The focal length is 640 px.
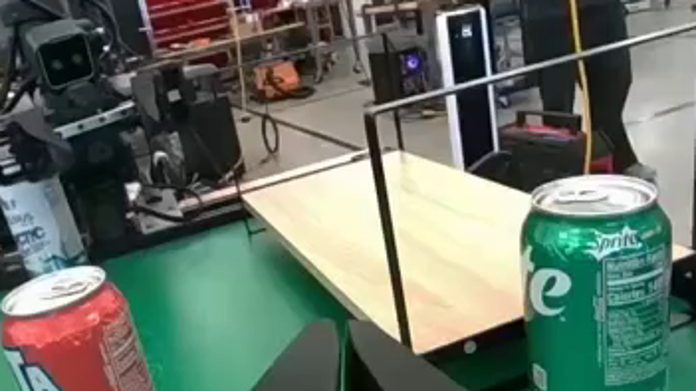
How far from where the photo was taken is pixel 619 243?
0.946 feet

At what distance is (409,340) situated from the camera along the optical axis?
14.02 inches

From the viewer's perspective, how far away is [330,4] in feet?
16.553

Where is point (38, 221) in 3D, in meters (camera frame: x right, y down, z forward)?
(-0.288, 0.024, 0.566)

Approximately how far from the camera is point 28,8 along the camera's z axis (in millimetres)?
583

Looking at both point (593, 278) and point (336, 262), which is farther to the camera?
point (336, 262)

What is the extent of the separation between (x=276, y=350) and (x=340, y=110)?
451.0 cm

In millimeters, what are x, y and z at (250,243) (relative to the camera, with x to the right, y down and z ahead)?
(-106, 52, 683)

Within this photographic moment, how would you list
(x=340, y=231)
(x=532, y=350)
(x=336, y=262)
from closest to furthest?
(x=532, y=350) → (x=336, y=262) → (x=340, y=231)

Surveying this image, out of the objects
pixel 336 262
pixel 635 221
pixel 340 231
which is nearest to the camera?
pixel 635 221

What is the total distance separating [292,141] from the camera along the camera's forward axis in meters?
4.711

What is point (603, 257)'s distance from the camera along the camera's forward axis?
289mm

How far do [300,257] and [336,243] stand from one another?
32mm

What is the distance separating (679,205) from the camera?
2834 millimetres

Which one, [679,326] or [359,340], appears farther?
[679,326]

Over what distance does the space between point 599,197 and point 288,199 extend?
0.391 meters

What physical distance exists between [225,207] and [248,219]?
0.043 meters

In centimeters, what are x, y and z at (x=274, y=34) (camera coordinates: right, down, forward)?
(-57.8, -122.7, 495.4)

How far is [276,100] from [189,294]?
4646mm

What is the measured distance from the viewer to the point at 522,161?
2820mm

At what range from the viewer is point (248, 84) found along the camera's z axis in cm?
505.5

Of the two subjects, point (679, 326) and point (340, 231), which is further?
point (340, 231)

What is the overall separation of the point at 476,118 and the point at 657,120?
6.868 feet
